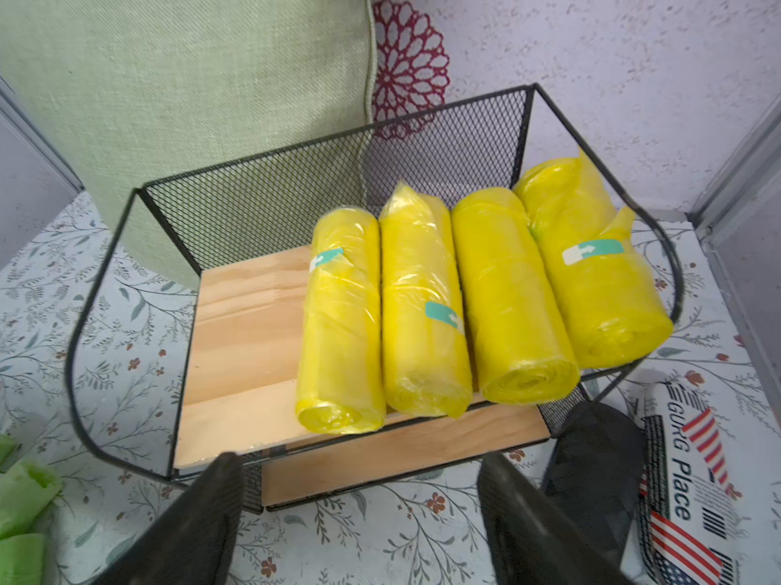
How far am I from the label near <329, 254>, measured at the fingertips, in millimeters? 139 millimeters
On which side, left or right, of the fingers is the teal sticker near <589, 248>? right
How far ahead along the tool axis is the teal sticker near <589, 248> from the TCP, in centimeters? 11.2 centimeters
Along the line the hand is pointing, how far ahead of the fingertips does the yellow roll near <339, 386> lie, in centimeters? 6.4 centimeters
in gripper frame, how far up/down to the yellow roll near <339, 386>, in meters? 0.028 meters down
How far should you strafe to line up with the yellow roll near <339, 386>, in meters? 0.011 meters to the left
